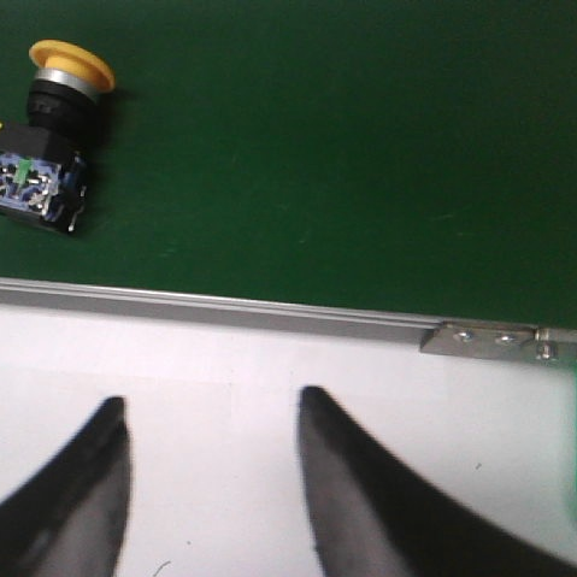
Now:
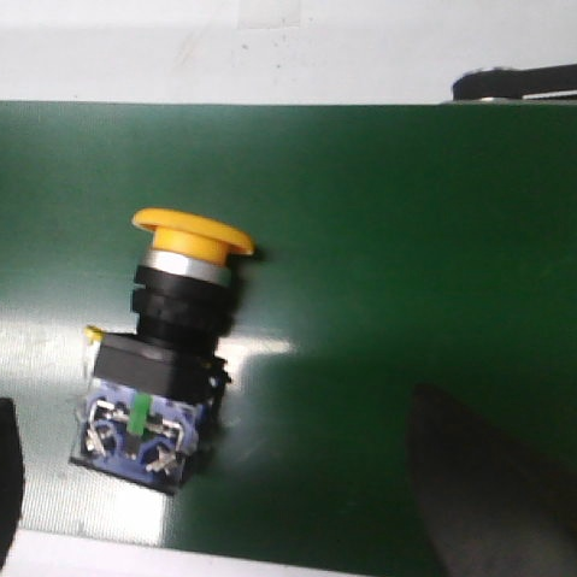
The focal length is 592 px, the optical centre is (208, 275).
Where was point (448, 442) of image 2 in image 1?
on the gripper
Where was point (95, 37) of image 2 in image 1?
out of view
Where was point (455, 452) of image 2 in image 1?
on the gripper
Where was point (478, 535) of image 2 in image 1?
on the gripper
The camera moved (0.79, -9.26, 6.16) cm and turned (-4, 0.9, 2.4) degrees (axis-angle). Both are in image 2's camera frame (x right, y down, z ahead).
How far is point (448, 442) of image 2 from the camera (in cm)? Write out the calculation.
In image 1: it moves with the camera, so can't triangulate
Depth by eye: about 9.8 cm
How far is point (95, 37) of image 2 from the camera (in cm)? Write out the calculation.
In image 1: out of view, so can't triangulate
Depth by eye: about 30.6 cm
